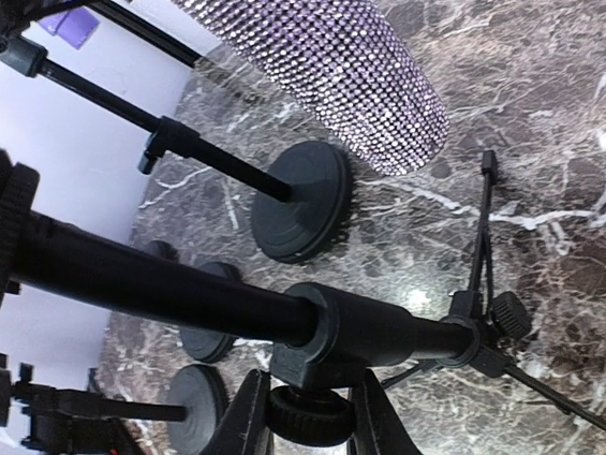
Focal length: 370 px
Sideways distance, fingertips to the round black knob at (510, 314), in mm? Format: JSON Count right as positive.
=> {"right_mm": 95}
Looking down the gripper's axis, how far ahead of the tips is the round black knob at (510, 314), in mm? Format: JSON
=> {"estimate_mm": 50}
